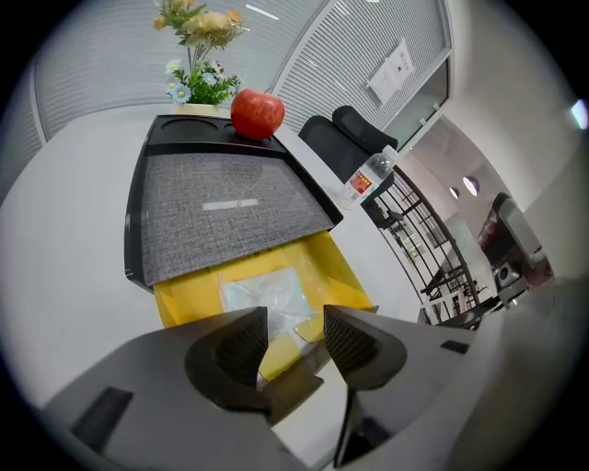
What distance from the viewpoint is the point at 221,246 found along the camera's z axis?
0.096 metres

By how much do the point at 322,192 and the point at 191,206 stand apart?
0.153 meters

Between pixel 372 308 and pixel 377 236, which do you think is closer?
pixel 372 308

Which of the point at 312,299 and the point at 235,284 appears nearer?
the point at 235,284

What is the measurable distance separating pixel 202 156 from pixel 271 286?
0.579ft

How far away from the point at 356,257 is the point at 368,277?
4.8 cm

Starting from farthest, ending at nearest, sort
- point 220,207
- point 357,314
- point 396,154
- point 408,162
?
point 408,162
point 396,154
point 220,207
point 357,314

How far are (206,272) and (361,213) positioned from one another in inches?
16.52

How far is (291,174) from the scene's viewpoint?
0.651 ft

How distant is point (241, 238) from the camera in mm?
107

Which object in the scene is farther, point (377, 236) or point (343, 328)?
point (377, 236)

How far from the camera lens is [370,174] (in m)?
0.293

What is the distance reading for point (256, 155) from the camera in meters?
0.183

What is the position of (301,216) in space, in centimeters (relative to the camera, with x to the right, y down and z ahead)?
(0.6, -2.4, 15.6)

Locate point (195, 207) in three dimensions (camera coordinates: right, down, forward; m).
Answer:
(-0.085, -0.026, 0.102)

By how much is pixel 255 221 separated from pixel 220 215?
0.031 meters

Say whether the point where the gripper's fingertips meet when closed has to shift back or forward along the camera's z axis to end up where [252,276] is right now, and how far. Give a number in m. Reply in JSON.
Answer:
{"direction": "forward", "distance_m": 0.041}

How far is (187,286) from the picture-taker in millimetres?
112

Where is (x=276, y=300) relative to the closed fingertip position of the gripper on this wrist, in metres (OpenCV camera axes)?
(-0.030, 0.018, 0.039)

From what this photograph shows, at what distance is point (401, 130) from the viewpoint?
4.445 feet

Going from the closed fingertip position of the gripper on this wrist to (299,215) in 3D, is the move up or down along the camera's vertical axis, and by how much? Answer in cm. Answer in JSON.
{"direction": "up", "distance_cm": 7.8}

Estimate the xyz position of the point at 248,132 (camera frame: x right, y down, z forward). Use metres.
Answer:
(-0.069, -0.151, 0.167)

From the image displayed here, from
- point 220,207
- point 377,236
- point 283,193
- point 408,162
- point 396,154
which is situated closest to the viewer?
point 220,207

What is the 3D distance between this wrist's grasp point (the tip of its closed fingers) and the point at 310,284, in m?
0.074

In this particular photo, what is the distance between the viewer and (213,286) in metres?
0.126

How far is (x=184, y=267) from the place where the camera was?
0.249 ft

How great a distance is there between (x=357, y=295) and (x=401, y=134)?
2.420 m
